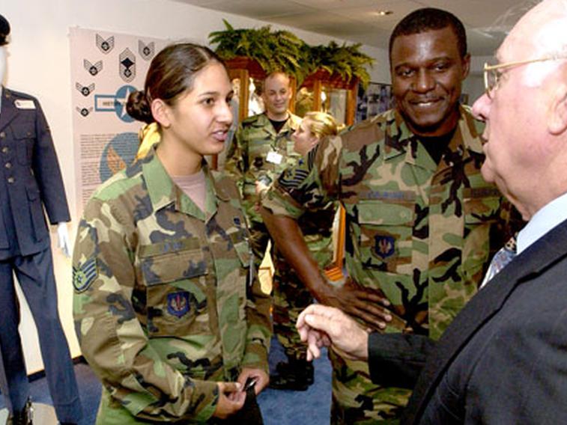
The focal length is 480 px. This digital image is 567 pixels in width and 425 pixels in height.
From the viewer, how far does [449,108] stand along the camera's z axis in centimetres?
149

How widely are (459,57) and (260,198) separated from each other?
2.11m

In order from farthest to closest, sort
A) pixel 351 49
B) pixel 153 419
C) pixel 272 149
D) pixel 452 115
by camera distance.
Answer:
pixel 351 49, pixel 272 149, pixel 452 115, pixel 153 419

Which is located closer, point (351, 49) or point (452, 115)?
point (452, 115)

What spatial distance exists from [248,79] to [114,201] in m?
2.89

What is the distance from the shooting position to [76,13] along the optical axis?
3.18m

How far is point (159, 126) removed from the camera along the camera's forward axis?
153 centimetres

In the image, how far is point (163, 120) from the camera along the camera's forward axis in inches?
58.3

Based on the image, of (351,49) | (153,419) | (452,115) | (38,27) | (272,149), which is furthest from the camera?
(351,49)

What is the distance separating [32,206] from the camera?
268cm

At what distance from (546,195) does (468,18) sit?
4.11 metres

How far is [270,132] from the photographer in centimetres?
386

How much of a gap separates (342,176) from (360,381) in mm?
686

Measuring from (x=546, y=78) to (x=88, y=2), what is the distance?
10.8ft

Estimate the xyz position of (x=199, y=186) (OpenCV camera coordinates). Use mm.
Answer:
(-264, -81, 1524)

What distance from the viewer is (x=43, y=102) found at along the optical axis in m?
3.08

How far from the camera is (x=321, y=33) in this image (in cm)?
533

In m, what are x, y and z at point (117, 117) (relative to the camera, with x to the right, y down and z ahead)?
(-1.20, -0.69, 3.48)

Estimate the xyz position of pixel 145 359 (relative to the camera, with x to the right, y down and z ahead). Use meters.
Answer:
(-0.37, 0.39, 1.28)

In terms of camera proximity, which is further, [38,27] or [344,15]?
[344,15]

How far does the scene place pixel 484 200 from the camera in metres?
1.52

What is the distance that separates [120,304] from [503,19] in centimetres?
121

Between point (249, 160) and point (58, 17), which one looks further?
point (249, 160)
